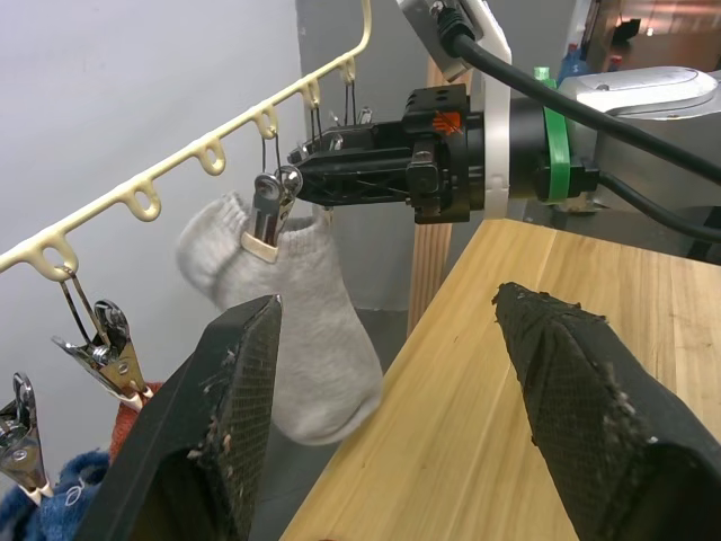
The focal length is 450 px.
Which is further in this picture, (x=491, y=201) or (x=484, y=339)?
(x=484, y=339)

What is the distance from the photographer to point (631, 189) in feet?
0.583

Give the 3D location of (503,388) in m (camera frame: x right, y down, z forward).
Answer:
(0.130, 0.105, 0.384)

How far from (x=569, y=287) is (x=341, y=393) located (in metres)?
0.319

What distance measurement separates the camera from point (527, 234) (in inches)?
22.88

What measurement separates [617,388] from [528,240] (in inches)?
21.48

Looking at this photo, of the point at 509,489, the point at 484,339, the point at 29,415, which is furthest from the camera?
the point at 484,339

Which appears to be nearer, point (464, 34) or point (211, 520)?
point (211, 520)

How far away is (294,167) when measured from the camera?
20.0cm

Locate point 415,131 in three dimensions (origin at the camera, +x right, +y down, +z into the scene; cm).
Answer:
(2.7, -6.1, 19.5)

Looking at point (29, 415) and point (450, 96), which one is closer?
point (29, 415)

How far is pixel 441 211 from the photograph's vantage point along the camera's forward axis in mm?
202

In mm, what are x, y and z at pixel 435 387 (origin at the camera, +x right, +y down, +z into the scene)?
(71, 105, 388)

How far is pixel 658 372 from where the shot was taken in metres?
0.393

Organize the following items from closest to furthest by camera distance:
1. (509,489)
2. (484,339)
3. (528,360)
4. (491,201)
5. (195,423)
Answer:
1. (195,423)
2. (528,360)
3. (491,201)
4. (509,489)
5. (484,339)

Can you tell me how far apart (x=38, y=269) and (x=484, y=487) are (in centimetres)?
30.7

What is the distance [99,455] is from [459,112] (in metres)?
0.203

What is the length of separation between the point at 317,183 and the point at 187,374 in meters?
0.148

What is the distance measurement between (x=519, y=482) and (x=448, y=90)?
27.3cm

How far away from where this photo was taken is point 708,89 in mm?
169

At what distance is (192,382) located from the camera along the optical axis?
0.065 metres

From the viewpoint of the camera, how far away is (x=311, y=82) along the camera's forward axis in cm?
20.4

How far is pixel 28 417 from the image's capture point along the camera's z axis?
139 millimetres
